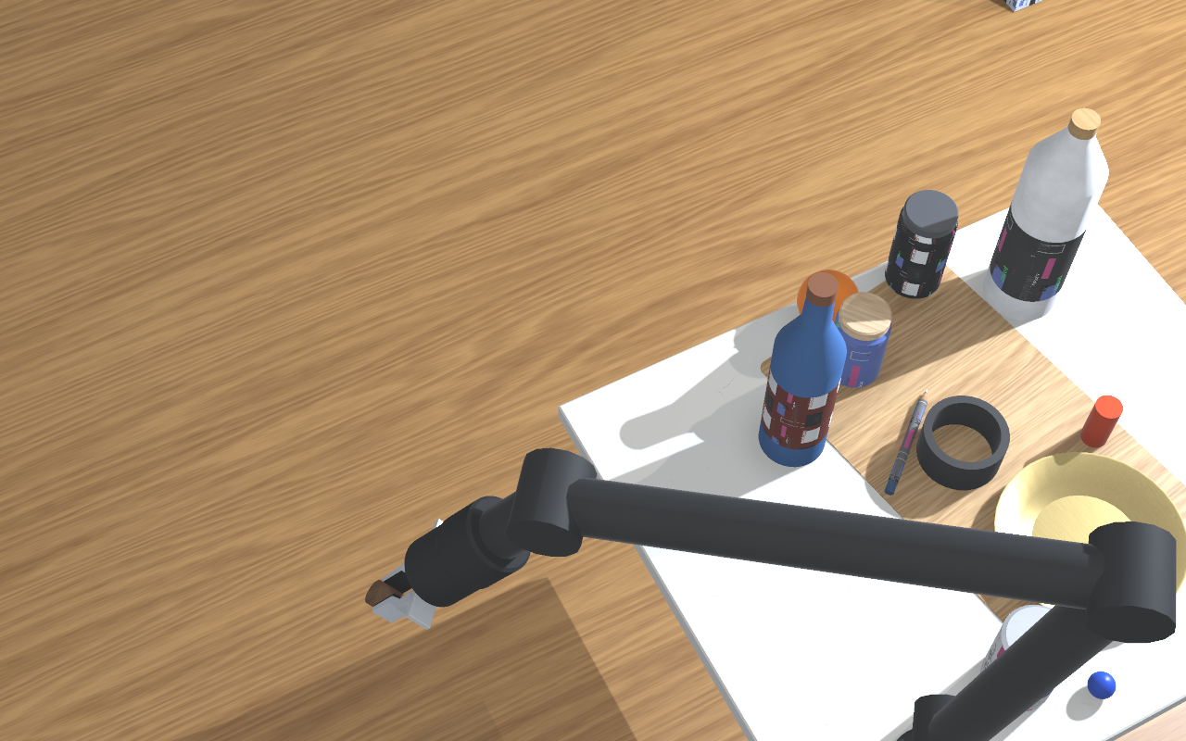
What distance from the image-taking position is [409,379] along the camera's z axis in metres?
2.741

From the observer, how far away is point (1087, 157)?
1.688 m

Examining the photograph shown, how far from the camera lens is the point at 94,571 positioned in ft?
8.364

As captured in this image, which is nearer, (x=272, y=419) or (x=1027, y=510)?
(x=1027, y=510)

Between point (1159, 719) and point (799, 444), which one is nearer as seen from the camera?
point (799, 444)

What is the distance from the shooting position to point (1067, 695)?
5.434ft

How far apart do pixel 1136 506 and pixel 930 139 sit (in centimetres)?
139.3

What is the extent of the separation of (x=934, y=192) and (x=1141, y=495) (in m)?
0.410

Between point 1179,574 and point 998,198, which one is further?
point 998,198

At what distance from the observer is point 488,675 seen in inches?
96.58

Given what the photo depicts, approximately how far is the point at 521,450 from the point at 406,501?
0.209 meters

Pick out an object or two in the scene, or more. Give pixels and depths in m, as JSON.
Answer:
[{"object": "jar", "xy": [864, 336], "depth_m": 1.763}]

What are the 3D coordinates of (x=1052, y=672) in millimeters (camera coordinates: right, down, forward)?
(371, 244, 1290)

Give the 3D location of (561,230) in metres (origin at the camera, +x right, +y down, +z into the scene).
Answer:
(-0.057, -0.256, 2.911)

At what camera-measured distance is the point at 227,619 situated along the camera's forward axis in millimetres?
2504

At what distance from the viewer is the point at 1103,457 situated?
1.779 metres

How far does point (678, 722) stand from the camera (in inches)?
95.00

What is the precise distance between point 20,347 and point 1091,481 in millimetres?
1850
